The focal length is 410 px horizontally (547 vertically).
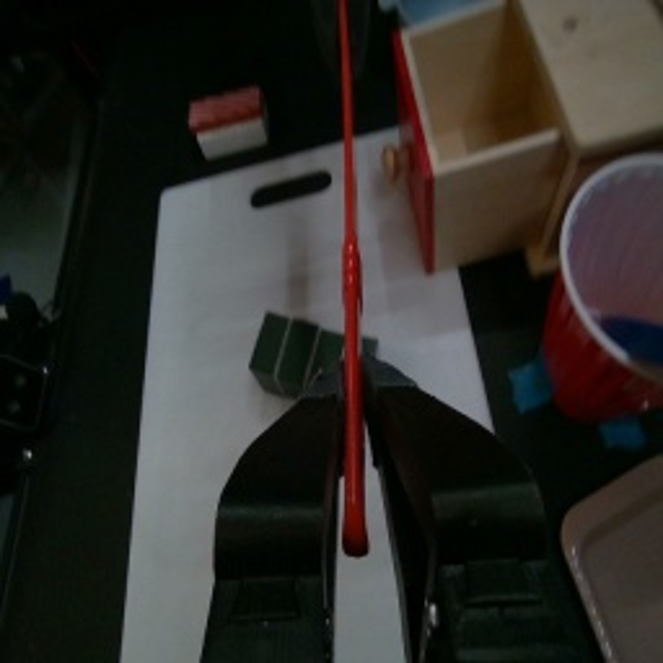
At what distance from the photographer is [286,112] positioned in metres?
0.376

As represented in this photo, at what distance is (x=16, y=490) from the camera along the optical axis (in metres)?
0.291

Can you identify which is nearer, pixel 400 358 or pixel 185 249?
pixel 400 358

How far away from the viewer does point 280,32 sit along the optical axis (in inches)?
16.39

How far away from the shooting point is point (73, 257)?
1.181 ft

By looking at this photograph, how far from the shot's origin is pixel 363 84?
373 mm

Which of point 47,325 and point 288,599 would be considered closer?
point 288,599

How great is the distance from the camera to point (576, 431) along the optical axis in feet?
0.809

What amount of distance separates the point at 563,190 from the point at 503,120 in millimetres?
108

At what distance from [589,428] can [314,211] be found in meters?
0.227

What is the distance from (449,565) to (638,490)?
22.0 cm

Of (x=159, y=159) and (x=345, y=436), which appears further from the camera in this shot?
(x=159, y=159)

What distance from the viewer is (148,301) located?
331 mm

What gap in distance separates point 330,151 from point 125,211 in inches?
7.55

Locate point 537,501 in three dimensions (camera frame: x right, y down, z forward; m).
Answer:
(0.036, 0.022, 0.071)

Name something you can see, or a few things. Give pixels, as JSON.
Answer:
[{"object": "knife", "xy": [345, 262]}]

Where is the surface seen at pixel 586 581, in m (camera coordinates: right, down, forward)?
(0.138, 0.102, 0.218)

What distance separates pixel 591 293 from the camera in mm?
247
